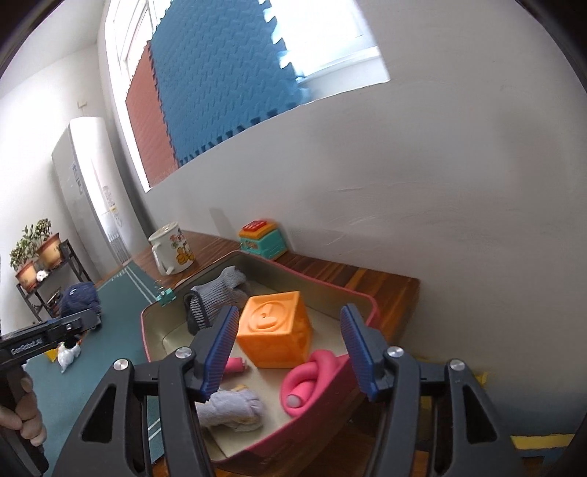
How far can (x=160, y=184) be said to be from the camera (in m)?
0.804

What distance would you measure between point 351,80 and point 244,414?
36.8cm

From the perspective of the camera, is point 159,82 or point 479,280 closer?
point 479,280

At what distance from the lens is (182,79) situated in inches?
16.09

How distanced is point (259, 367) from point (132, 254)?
1494 millimetres

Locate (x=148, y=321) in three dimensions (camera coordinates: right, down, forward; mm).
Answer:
(-186, 95, 248)

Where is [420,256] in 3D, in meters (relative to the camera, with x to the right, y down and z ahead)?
(0.149, 0.007, 0.225)

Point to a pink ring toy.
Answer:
(312, 378)

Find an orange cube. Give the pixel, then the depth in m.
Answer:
(275, 334), 0.172 m

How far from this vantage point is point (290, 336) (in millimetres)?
168

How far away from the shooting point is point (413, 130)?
0.160m

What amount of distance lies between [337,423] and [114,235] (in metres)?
1.564

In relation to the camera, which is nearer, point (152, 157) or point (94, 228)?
point (152, 157)

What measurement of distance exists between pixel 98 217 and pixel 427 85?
159.8cm

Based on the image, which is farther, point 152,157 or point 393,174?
point 152,157

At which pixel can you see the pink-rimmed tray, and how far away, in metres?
(147, 330), 0.229 metres

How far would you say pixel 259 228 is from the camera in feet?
1.248

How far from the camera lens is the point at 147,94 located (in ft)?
1.909

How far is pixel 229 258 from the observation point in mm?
329

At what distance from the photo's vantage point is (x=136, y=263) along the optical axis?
677 millimetres
